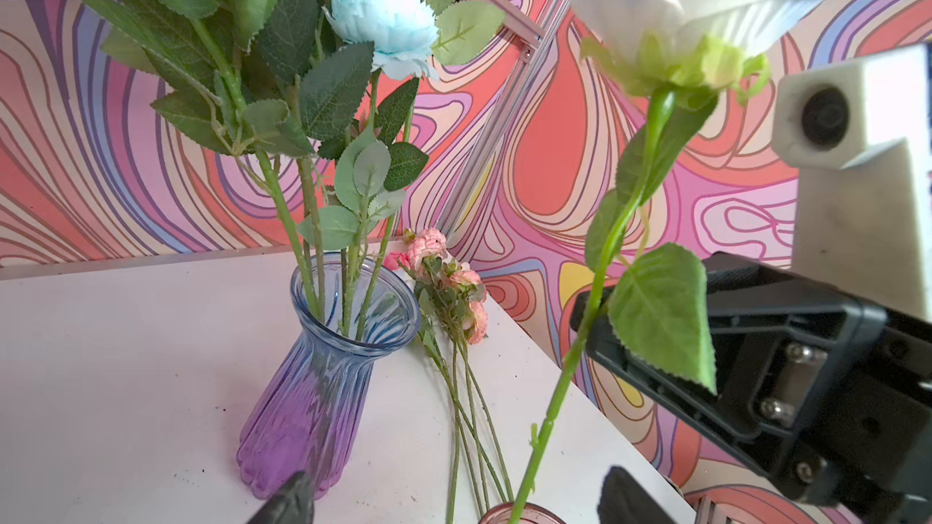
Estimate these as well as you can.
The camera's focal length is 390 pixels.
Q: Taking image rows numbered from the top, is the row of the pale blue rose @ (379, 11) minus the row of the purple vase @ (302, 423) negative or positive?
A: Negative.
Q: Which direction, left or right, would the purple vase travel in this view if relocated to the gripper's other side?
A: Right.
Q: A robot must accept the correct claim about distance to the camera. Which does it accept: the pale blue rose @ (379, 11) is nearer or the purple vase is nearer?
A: The pale blue rose is nearer.
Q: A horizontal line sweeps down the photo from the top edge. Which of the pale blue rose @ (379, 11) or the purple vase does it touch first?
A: The pale blue rose.
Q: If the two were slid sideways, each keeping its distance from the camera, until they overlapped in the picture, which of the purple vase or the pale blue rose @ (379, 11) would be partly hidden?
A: The purple vase.
